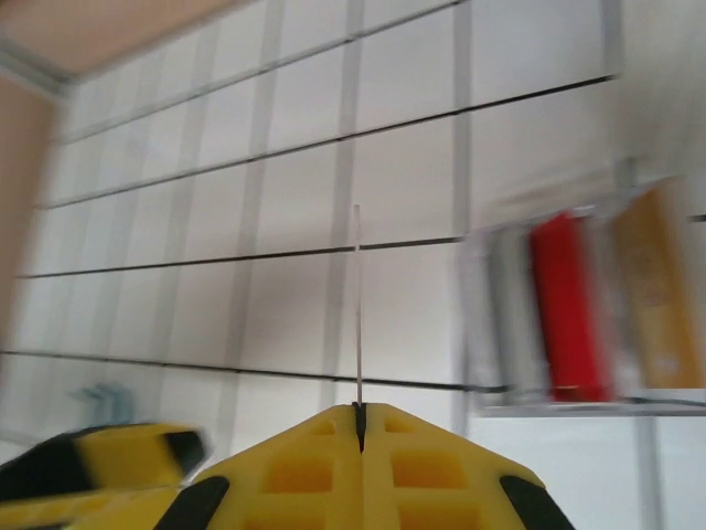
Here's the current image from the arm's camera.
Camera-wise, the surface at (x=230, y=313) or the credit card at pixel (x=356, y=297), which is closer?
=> The credit card at pixel (x=356, y=297).
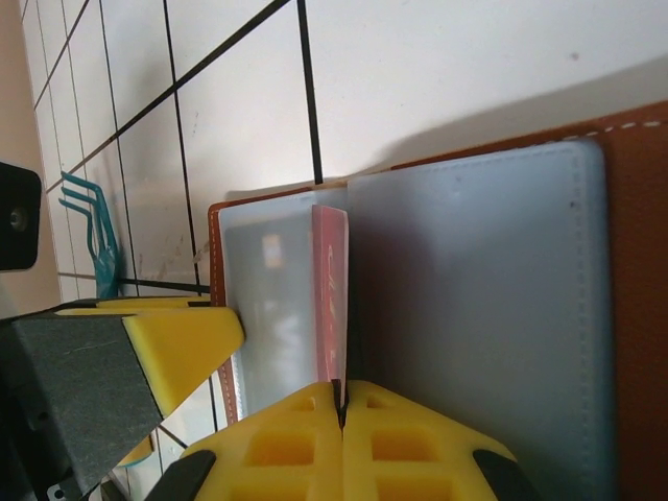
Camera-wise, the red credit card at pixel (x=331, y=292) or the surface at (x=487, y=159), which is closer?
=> The surface at (x=487, y=159).
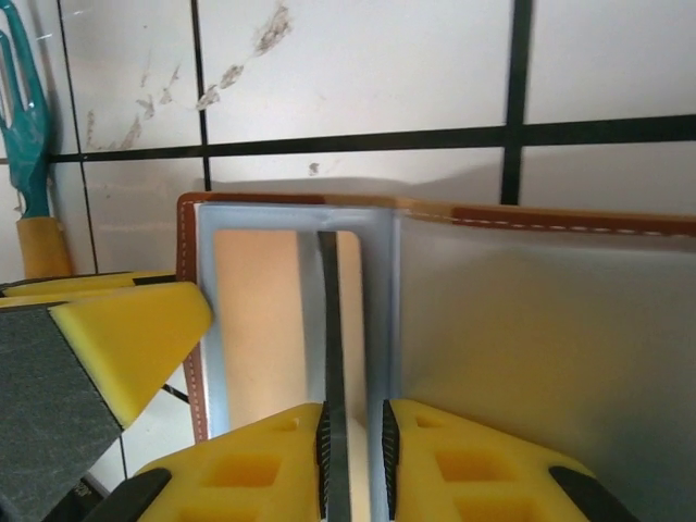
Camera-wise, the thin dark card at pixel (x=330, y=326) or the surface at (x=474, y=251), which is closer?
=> The surface at (x=474, y=251).
